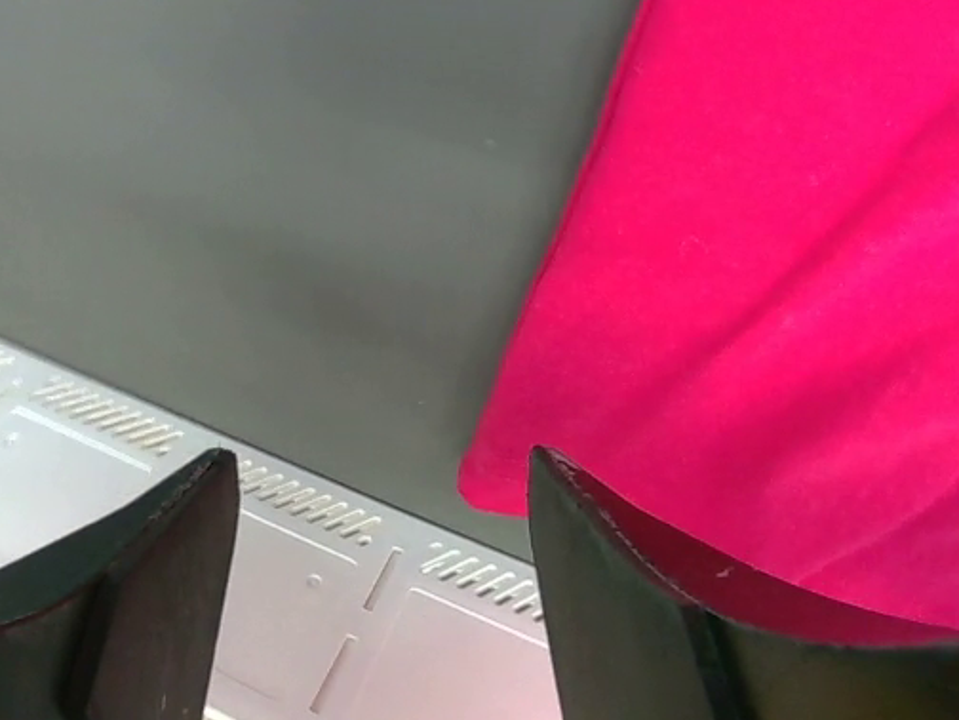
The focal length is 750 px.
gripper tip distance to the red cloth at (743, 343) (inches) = 3
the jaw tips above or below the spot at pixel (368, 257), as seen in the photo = below
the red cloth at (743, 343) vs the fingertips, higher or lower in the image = higher
